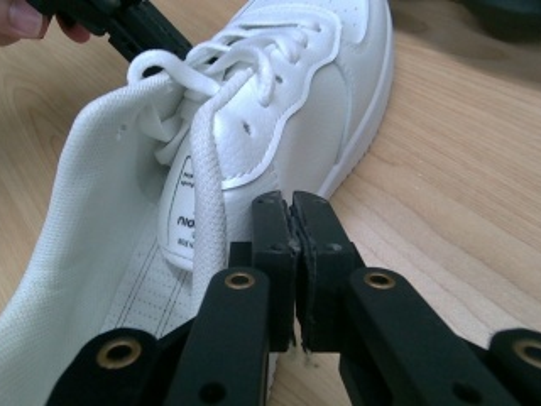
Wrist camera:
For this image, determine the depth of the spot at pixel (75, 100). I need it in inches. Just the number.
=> 11.2
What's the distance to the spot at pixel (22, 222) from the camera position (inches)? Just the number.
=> 9.3
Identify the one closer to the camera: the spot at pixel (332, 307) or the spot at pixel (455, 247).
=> spot at pixel (332, 307)
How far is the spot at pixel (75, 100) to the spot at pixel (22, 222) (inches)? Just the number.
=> 4.2
